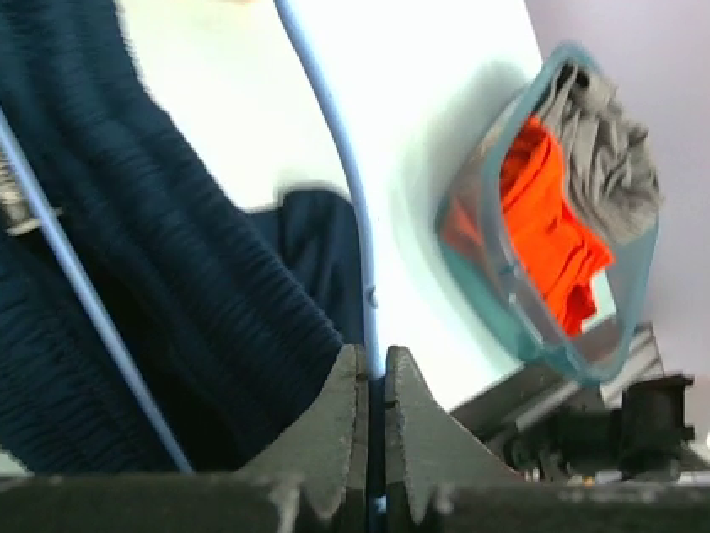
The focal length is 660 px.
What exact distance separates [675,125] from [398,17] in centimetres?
41.1

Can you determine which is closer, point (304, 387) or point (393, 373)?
point (393, 373)

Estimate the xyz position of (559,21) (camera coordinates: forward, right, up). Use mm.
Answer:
(895, 280, 337)

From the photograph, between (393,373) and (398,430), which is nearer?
(398,430)

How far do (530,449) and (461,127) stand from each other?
0.323m

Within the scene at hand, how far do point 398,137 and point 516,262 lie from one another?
0.160 meters

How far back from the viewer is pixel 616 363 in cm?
59.7

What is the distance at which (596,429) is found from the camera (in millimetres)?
607

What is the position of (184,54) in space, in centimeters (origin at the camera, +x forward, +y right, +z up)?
(44.7, -11.4, 14.1)

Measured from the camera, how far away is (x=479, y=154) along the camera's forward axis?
59.3 cm

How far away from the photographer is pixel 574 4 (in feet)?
2.879

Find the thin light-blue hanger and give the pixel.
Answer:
[329,122]

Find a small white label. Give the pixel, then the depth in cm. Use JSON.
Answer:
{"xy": [0, 181], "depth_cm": 18.3}

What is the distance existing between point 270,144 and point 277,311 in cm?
33.2

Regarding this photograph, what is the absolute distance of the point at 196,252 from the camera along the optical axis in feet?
0.578

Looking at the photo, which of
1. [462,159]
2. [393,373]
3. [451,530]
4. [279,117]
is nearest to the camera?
[451,530]

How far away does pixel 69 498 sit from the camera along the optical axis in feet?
0.114

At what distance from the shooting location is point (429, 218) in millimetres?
595

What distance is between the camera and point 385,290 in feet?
1.747
